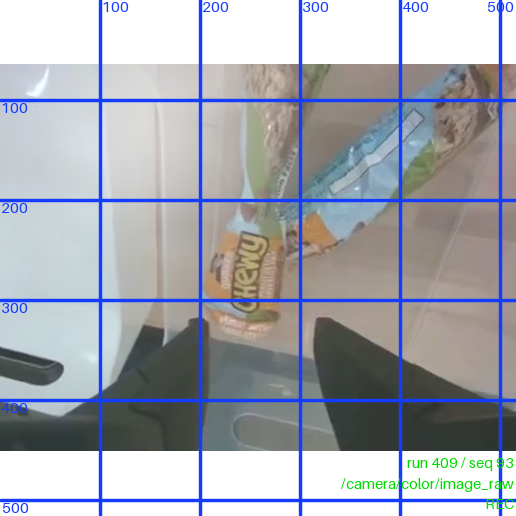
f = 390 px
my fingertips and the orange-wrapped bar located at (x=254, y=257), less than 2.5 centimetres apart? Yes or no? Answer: no
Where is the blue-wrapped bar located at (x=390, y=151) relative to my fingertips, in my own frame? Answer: It's 5.1 centimetres right, 4.8 centimetres up and 5.9 centimetres forward.
